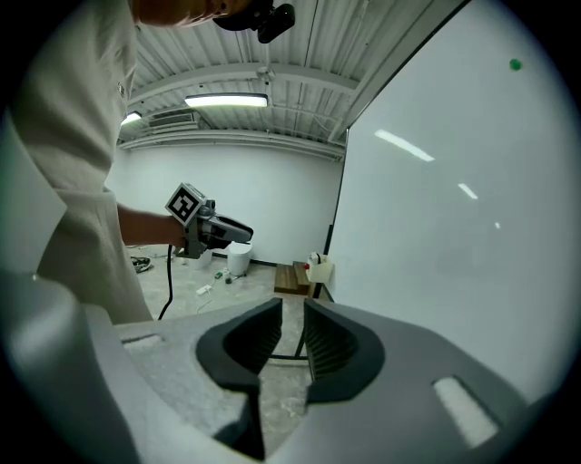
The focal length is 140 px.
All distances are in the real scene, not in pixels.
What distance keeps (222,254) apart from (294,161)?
8.294 ft

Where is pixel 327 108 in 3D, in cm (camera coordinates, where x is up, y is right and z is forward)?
(190.6, 55.7, 164.8)

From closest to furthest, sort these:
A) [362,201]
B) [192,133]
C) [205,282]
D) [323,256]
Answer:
[362,201], [323,256], [205,282], [192,133]

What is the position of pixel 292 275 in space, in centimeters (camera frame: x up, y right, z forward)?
(-81.3, 2.9, 241.7)

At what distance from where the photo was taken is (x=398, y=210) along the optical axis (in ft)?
0.932

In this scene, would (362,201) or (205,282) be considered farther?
(205,282)

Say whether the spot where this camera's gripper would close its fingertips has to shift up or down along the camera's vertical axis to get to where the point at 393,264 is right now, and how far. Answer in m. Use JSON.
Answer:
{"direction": "down", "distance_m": 0.025}

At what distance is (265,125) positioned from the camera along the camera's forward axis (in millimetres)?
2342

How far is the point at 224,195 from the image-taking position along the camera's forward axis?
8.749 feet

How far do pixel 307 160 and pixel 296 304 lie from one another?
8.999 feet

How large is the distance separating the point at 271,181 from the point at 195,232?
270.5 cm

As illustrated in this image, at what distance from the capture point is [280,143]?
2493mm

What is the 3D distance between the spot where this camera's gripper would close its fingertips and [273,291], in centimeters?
210.0

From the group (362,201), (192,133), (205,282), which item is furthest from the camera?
(192,133)

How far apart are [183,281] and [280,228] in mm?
1994

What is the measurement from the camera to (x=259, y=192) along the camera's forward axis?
2.737 meters

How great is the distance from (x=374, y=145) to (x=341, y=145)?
7.848ft

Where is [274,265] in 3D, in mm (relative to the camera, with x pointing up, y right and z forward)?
(-759, -363, 2929)

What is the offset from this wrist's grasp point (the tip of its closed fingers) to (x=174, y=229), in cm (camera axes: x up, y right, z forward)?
(5.7, -24.9, 14.1)

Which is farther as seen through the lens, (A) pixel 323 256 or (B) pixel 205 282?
(B) pixel 205 282

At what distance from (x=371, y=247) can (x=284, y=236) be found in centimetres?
255.0

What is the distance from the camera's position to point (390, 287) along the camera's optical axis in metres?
0.265

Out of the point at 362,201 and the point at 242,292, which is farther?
the point at 242,292

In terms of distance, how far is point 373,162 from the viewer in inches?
15.83

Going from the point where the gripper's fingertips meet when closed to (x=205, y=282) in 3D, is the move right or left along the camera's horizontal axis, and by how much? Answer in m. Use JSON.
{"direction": "left", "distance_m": 1.274}

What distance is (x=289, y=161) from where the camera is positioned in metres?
2.724

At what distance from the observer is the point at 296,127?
2.294m
